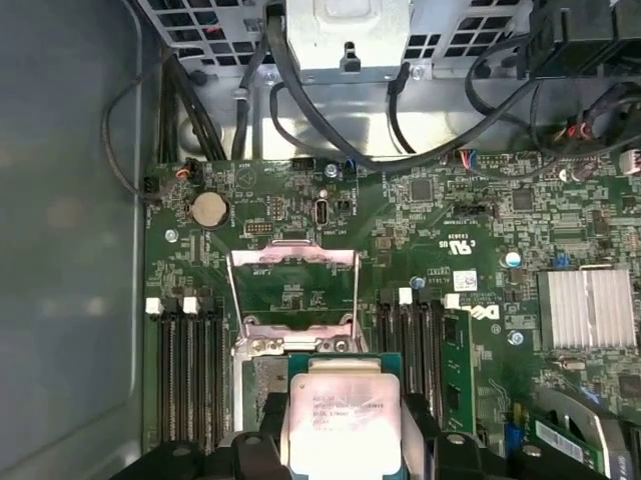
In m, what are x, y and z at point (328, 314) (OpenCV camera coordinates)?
(0.006, 0.040, 0.226)

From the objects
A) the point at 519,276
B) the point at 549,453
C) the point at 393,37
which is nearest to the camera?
the point at 549,453

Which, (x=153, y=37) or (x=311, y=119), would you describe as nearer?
(x=311, y=119)

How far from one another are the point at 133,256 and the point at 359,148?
0.148 m

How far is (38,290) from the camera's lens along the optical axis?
147mm

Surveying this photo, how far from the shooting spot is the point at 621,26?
158 millimetres

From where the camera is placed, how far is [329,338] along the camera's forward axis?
220 millimetres

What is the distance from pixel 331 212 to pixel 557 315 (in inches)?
5.34

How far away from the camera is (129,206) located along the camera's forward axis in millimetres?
221

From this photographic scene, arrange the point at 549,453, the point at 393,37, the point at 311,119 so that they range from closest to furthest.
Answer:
1. the point at 549,453
2. the point at 393,37
3. the point at 311,119

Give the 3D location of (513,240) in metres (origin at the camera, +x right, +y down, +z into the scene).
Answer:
(0.112, -0.002, 0.226)

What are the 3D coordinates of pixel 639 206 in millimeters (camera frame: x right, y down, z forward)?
(184, -22, 225)

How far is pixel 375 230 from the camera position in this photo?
22.9 cm

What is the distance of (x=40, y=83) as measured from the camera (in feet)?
0.490

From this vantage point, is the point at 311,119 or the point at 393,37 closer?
the point at 393,37

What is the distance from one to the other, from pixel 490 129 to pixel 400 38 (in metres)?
0.113

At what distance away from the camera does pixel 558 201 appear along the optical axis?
0.746 feet

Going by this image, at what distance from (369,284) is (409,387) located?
0.060 meters

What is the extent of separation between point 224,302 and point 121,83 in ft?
0.438

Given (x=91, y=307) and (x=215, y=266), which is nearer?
(x=91, y=307)

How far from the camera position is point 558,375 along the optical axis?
0.219 m

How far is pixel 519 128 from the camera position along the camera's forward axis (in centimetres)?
23.8

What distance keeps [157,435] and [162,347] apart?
49 mm
